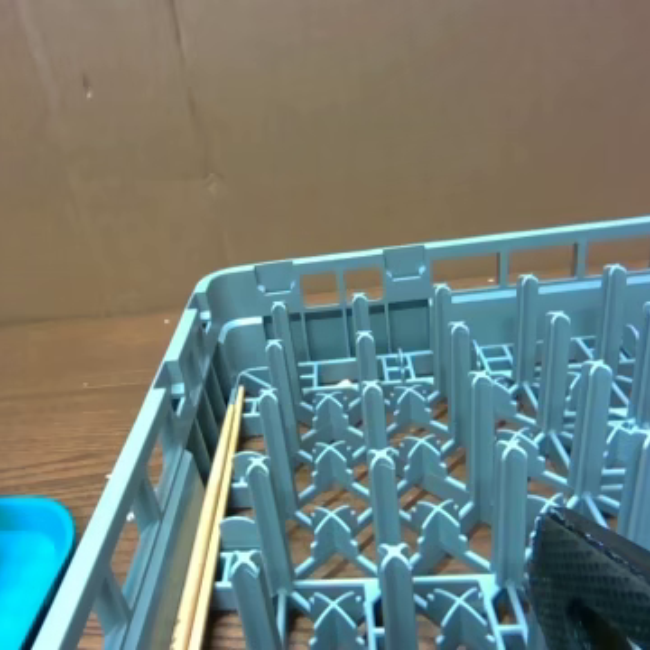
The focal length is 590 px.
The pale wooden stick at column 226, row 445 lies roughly 27.4 centimeters from the fingertips.
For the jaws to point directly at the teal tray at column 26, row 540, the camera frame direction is down.
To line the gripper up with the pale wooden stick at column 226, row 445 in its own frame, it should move 1.7 centimeters left and 15.0 centimeters down.
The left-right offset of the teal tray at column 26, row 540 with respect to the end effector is 14.3 centimeters left.
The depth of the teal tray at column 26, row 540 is 36.7 centimeters.
